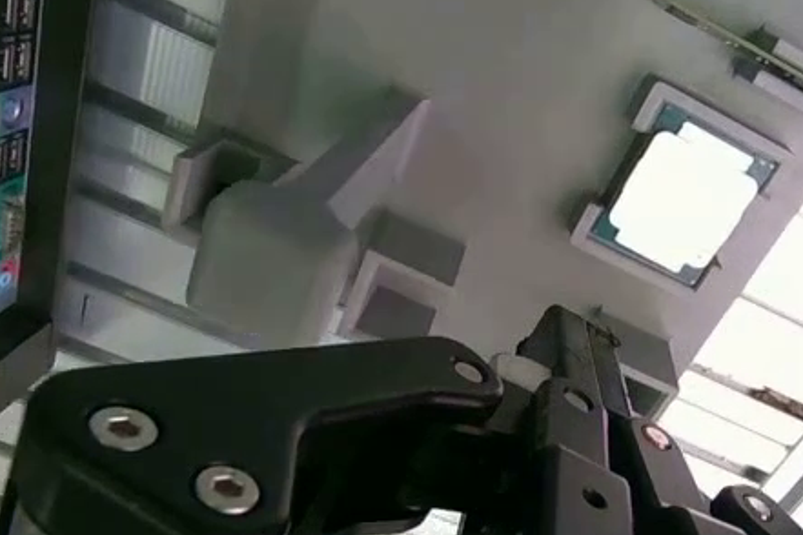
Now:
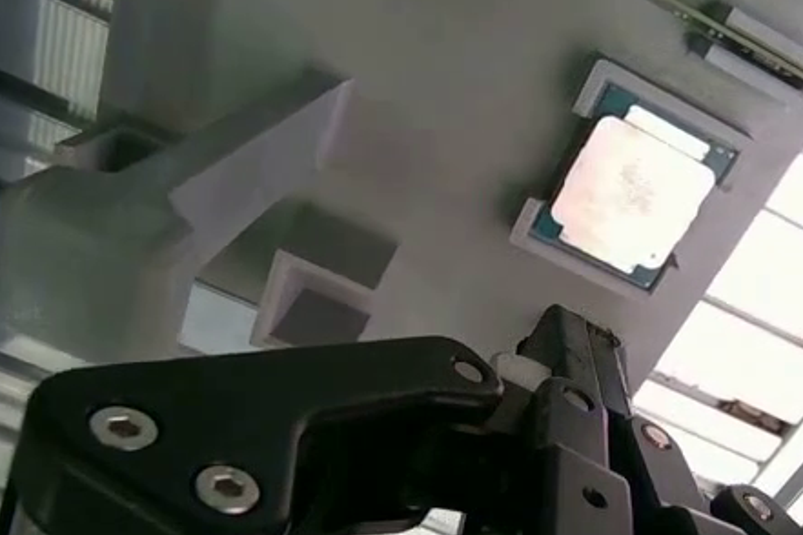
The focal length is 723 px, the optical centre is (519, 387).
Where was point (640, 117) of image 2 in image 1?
[691, 132]
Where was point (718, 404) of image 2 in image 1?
[750, 393]
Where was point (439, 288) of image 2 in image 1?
[501, 285]
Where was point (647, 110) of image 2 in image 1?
[698, 126]
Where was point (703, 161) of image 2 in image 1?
[747, 171]
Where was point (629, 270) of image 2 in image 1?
[676, 269]
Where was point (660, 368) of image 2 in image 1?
[698, 359]
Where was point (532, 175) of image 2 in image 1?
[592, 184]
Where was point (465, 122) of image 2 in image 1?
[531, 136]
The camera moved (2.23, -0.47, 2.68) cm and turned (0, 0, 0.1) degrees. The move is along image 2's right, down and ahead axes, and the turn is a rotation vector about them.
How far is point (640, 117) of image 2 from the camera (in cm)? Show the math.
Same point in image 1: (691, 132)
Lens distortion: small
Corrected for the turn = (691, 132) rotated by (0, 0, -0.1) degrees = (691, 132)
Shift in x = 691 - 640 = 51 px
Pixels from centre = 691 - 519 = 172 px
Depth = (focal length · move right - pixels from centre · move ahead) / shift = (723 · 2.23 - 172 · 2.68) / 51 = (1612.29 - 460.96) / 51 = 1151.33 / 51 = 22.6 cm
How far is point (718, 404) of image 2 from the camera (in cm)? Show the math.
Same point in image 1: (750, 393)
Lens distortion: small
Corrected for the turn = (750, 393) rotated by (0, 0, -0.1) degrees = (750, 393)
Shift in x = 750 - 718 = 32 px
Pixels from centre = 750 - 519 = 231 px
Depth = (focal length · move right - pixels from centre · move ahead) / shift = (723 · 2.23 - 231 · 2.68) / 32 = (1612.29 - 619.08) / 32 = 993.21 / 32 = 31.0 cm
